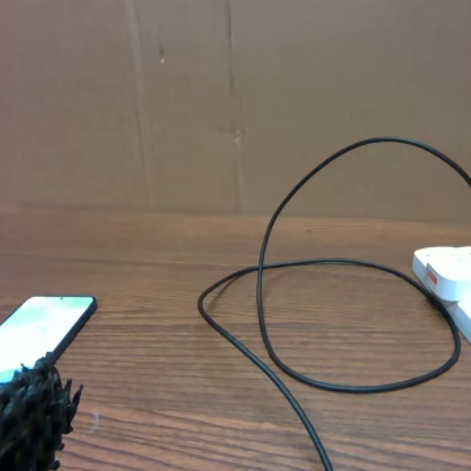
Query: After going 600 mm forward, am I still short of the phone?
a. No
b. Yes
Result: a
Query: How far sideways must you move the gripper to be aligned with the phone?
a. 233 mm to the right
b. 233 mm to the left
Result: b
